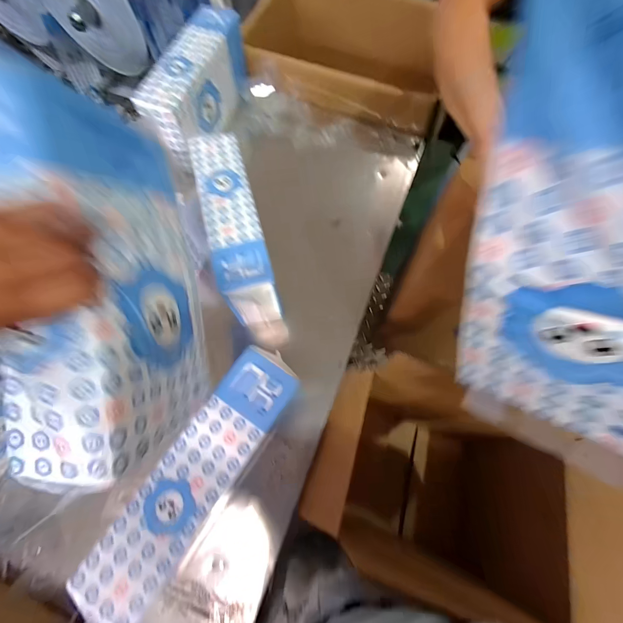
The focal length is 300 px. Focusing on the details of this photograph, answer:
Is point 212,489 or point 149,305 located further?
point 212,489

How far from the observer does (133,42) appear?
1256mm

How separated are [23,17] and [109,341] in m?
2.096

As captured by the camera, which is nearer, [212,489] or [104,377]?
[104,377]

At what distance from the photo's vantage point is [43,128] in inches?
8.24

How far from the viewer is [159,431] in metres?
0.261

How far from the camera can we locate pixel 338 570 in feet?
1.378

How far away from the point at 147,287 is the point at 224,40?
0.686m

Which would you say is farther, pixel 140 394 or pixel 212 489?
pixel 212 489

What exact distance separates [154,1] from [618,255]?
1.609m

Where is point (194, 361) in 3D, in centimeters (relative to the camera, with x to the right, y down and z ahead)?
(-12.8, 5.5, 32.4)

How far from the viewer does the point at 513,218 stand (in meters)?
0.194

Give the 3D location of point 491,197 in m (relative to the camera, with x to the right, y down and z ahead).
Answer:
(0.120, -0.076, 0.196)

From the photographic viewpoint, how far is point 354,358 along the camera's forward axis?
862 mm

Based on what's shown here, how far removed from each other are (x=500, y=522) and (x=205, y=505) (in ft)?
2.124

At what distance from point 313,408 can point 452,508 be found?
46.0 cm

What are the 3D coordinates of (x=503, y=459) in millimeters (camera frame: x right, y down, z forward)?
(440, 340, 678)

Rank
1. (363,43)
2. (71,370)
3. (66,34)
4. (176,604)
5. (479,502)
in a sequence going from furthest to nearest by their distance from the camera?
1. (66,34)
2. (363,43)
3. (479,502)
4. (176,604)
5. (71,370)

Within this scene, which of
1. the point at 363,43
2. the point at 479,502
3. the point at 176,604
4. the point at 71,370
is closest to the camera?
the point at 71,370

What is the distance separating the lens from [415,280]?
59.2cm

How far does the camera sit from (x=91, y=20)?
4.104 feet

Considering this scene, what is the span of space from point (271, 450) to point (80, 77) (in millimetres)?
2153

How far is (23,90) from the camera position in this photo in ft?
0.662
